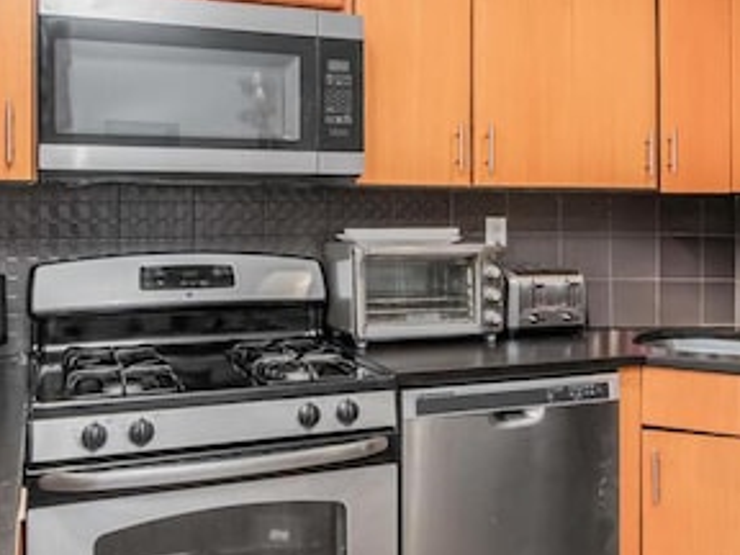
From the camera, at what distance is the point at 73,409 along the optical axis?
1.72m

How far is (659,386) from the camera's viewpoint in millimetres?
2266

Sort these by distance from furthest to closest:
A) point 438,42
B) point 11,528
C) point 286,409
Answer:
1. point 438,42
2. point 286,409
3. point 11,528

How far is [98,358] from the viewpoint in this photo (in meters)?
2.18

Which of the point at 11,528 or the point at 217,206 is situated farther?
the point at 217,206

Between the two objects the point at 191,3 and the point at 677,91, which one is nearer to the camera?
the point at 191,3

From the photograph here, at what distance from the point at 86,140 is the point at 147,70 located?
0.72ft

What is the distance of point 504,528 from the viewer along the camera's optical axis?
2.15 meters

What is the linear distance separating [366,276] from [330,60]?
58cm

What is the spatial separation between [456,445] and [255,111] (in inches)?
37.4

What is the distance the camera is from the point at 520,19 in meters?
2.38

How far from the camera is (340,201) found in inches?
102

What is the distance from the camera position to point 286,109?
2160 mm

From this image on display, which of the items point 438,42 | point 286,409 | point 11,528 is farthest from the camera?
point 438,42

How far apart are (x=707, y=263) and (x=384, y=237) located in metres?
1.26

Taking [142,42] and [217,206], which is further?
[217,206]

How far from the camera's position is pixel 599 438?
223cm

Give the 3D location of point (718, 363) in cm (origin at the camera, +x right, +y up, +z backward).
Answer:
(90, -22, -221)

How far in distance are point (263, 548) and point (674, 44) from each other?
182 centimetres

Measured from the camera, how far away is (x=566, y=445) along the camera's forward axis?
7.20 ft

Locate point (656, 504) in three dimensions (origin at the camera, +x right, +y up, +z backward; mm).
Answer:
(755, -589, -2295)

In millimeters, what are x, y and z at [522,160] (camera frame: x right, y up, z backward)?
(438, 337, -2422)

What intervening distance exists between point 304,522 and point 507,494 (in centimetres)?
51
